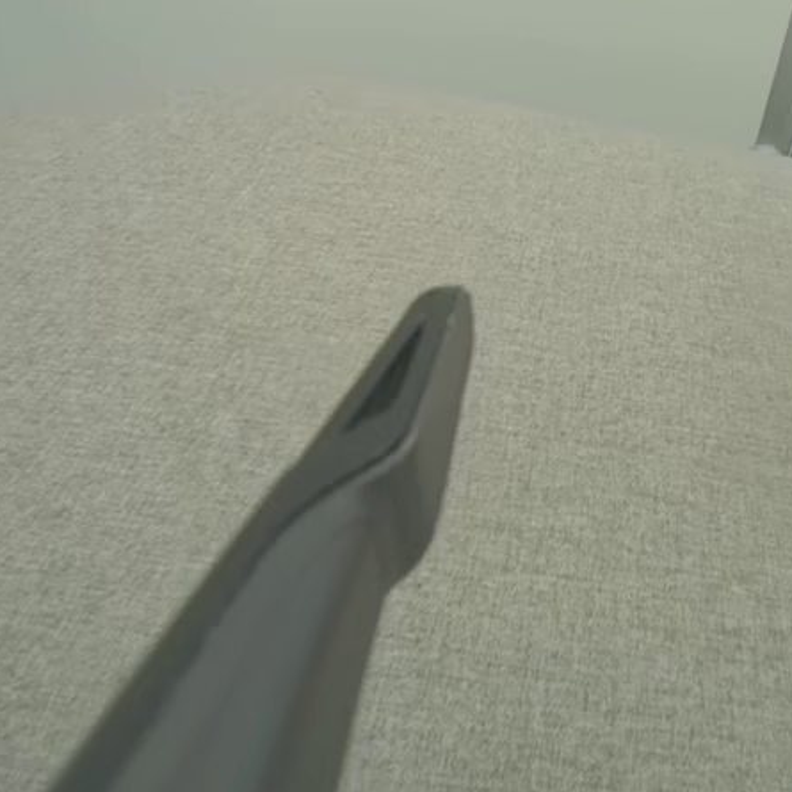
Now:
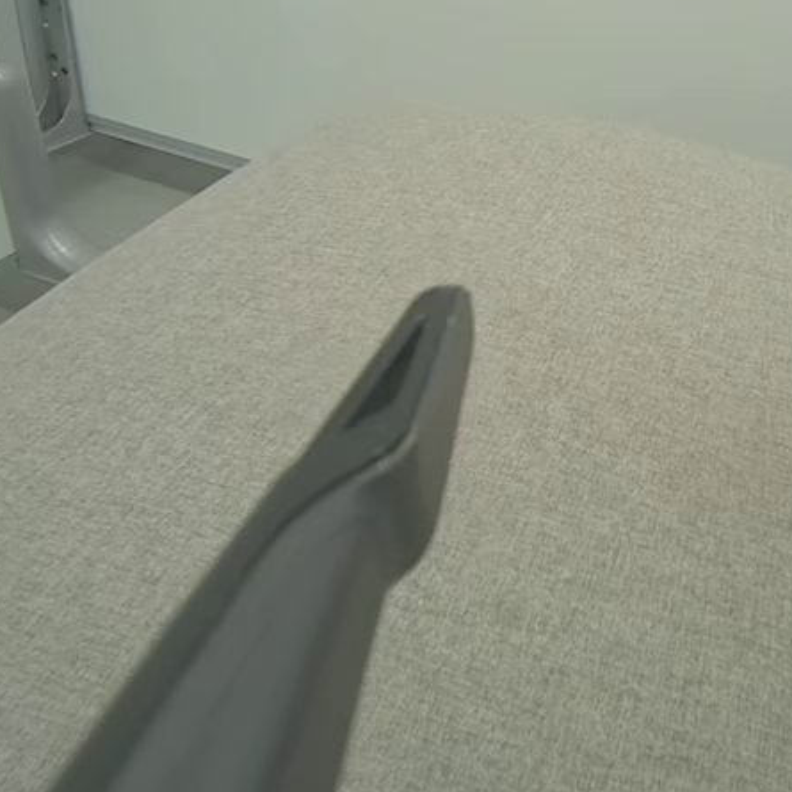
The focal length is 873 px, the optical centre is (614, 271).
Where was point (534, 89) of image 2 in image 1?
[296, 51]
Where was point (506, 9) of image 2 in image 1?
out of view
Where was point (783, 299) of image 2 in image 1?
[521, 264]
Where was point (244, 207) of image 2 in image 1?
out of view
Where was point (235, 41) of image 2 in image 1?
out of view
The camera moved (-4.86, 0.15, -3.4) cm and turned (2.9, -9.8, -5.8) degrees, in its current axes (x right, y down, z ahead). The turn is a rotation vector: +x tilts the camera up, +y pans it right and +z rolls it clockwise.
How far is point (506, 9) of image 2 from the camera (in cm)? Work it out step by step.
Same point in image 1: out of view, so can't triangulate
Estimated depth ~ 81.0 cm
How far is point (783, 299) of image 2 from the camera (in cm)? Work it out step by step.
Same point in image 1: (521, 264)
Lens distortion: small
Without the rotation = (521, 264) rotated by (-2.9, 9.8, 5.8) degrees = (669, 306)
Parallax in x = 669 - 783 = -114 px
Pixels from centre = 669 - 614 = 55 px
Depth = (focal length * move right - pixels from centre * move ahead) / parallax = (873 * (-4.86) - 55 * (-3.4)) / (-114) = (-4242.78 - (-187)) / (-114) = -4055.78 / (-114) = 35.6 cm
